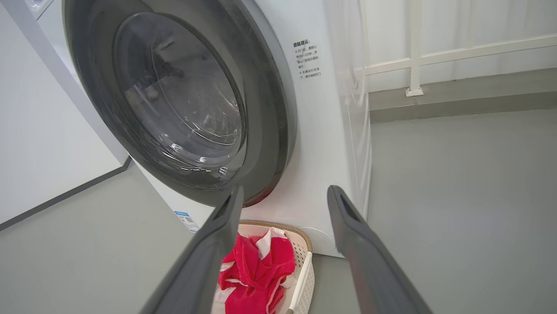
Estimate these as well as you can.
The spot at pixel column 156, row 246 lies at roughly 32.1 in from the camera.
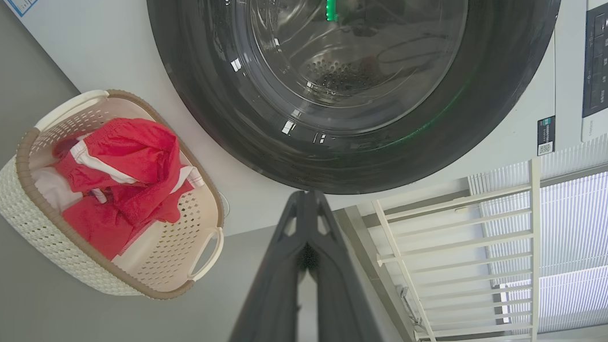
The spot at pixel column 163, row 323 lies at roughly 20.8 in from the camera.
